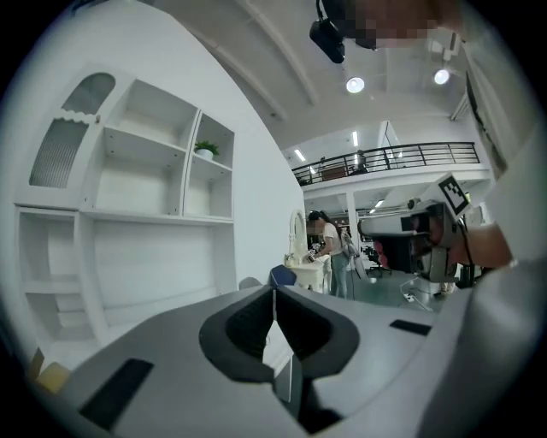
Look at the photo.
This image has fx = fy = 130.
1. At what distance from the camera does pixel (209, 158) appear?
In this image, the depth of pixel (209, 158) is roughly 66.1 cm.
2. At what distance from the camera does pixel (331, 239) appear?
In this image, the depth of pixel (331, 239) is roughly 155.5 cm.
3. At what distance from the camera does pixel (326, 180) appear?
In this image, the depth of pixel (326, 180) is roughly 430.7 cm.
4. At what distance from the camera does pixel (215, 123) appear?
In this image, the depth of pixel (215, 123) is roughly 64.6 cm.
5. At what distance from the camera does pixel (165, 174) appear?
In this image, the depth of pixel (165, 174) is roughly 58.3 cm.
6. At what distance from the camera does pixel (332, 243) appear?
In this image, the depth of pixel (332, 243) is roughly 156.0 cm.
